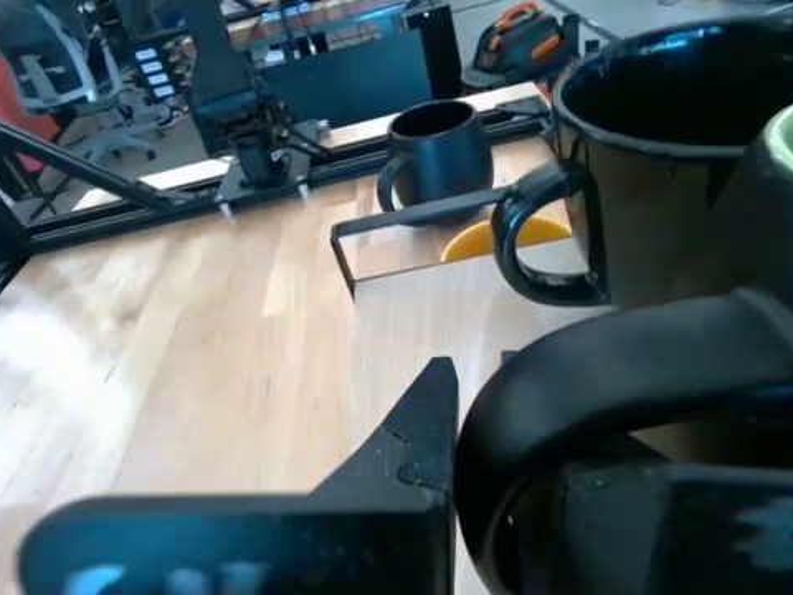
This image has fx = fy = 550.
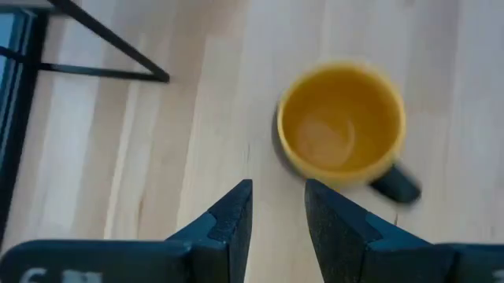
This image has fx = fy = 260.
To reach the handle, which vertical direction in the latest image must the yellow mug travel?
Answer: down
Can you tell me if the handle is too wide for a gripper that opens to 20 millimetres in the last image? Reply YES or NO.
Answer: YES
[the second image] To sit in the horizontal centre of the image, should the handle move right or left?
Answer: left
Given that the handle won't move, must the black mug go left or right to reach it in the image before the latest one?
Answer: right
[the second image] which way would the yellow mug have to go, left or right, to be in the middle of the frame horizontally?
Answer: left
